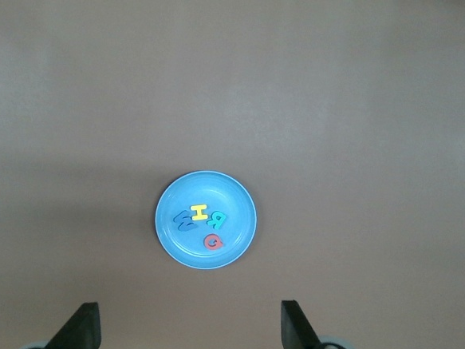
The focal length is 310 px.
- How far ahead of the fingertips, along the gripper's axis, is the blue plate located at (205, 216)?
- approximately 44.8 cm
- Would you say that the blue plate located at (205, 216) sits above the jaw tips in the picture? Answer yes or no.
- yes
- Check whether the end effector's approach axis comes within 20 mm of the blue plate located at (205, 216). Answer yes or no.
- no
